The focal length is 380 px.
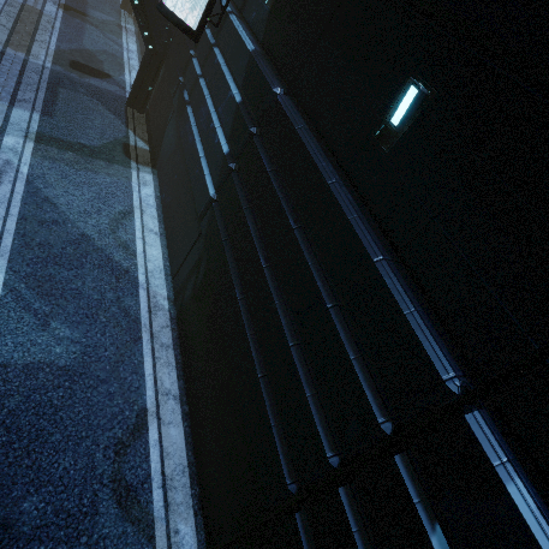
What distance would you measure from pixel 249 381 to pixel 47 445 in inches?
144

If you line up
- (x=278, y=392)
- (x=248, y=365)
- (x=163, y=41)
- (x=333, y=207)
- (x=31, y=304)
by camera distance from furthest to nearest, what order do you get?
(x=163, y=41), (x=31, y=304), (x=248, y=365), (x=278, y=392), (x=333, y=207)

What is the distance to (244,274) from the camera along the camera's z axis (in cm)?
705

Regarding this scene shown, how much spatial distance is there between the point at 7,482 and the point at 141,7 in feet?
45.9

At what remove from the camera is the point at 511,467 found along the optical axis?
3271mm

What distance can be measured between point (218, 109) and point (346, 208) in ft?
18.6

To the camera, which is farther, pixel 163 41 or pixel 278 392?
pixel 163 41

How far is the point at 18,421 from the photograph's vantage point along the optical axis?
22.8ft

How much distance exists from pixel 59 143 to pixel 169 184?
11.8 feet

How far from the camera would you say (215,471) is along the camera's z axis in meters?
7.37

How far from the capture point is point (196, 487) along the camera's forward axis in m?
7.79

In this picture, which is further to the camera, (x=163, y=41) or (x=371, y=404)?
(x=163, y=41)

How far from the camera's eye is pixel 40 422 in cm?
710

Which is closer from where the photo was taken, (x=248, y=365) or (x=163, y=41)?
(x=248, y=365)

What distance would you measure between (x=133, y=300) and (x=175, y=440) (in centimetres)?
341

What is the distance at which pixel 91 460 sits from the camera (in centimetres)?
716

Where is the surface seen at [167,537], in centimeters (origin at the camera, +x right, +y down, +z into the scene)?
(-180, 441, 707)

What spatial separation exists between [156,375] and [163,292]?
7.68 ft

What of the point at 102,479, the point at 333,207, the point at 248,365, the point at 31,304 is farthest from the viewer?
the point at 31,304

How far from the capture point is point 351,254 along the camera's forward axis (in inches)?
193

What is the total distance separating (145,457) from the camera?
7653 mm

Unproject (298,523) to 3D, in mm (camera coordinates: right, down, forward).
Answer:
(313, 3079, 5151)

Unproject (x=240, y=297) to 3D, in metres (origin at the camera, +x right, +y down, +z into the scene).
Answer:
(-0.60, 0.38, 7.13)
